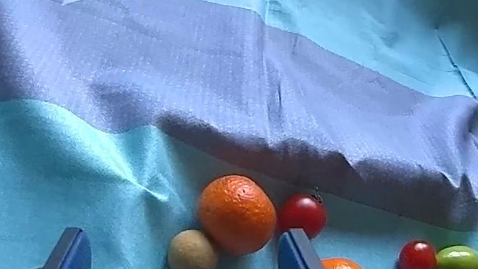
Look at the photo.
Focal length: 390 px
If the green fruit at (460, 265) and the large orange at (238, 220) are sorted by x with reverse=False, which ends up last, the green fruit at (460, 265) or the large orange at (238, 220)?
The green fruit
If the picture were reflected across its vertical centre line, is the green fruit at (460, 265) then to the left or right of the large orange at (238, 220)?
Left
